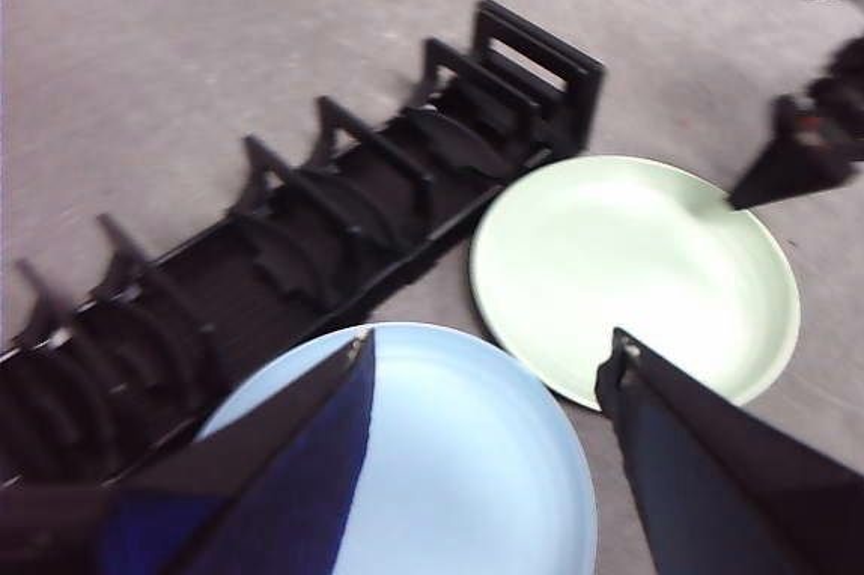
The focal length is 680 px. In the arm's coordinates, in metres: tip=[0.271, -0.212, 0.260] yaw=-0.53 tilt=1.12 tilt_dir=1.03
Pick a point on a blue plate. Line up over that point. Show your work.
Blue plate: pixel (476, 483)
Going straight down, the gripper lands: below the picture
Gap right in the picture ≈ -0.003 m
Gap up in the picture ≈ 0.078 m
Picture right, in the arm's axes = (cos(yaw), sin(yaw)) = (cos(-0.53), sin(-0.53)) = (0.863, -0.506)
Picture up, in the arm's axes = (-sin(yaw), cos(yaw)) = (0.506, 0.863)
Move = gap right · picture right + gap up · picture up = -0.003 · (0.863, -0.506) + 0.078 · (0.506, 0.863) = (0.037, 0.069) m
Target = tip + move = (0.271, -0.212) + (0.037, 0.069) = (0.308, -0.143) m
Distance to move = √(0.037² + 0.069²) = 0.078 m
Lined up already (within 0.02 m)? 0.078 ≥ 0.02, so no
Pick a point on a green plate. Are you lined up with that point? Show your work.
Green plate: pixel (593, 244)
Going straight down, the gripper lands: below the picture
Gap right in the picture ≈ 0.076 m
Gap up in the picture ≈ 0.239 m
Picture right, in the arm's axes = (cos(yaw), sin(yaw)) = (cos(-0.53), sin(-0.53)) = (0.863, -0.506)
Picture up, in the arm's axes = (-sin(yaw), cos(yaw)) = (0.506, 0.863)
Move = gap right · picture right + gap up · picture up = 0.076 · (0.863, -0.506) + 0.239 · (0.506, 0.863) = (0.187, 0.168) m
Target = tip + move = (0.271, -0.212) + (0.187, 0.168) = (0.458, -0.044) m
Distance to move = √(0.187² + 0.168²) = 0.251 m
Lined up (within 0.02 m)? 0.251 ≥ 0.02, so no
